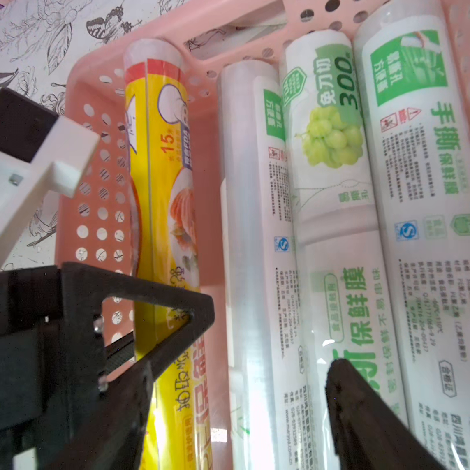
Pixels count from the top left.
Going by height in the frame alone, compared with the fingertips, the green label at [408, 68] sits higher.
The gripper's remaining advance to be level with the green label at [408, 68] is 9.7 centimeters.
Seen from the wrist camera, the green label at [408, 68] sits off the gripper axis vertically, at 8.9 centimeters up.
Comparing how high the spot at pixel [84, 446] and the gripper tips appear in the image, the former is lower.
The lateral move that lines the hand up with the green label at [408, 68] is 8.5 centimeters right.
